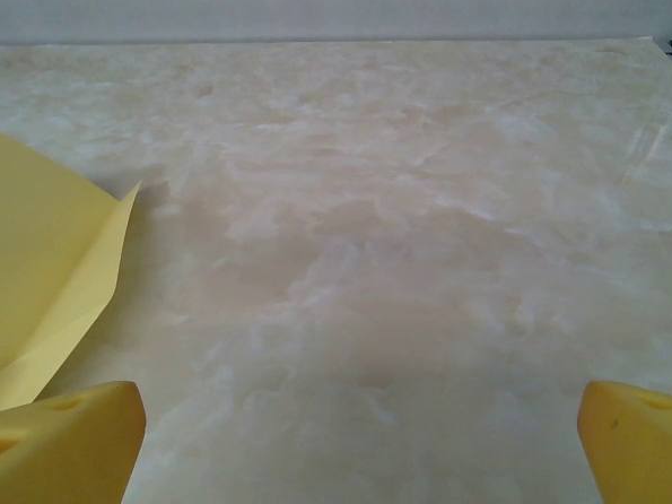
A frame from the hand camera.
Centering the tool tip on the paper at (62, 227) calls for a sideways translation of 14.4 centimetres to the left.
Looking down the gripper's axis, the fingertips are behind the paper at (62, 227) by 12.5 centimetres.
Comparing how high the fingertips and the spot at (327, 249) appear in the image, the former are lower.
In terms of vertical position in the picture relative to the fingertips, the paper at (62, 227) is further up.
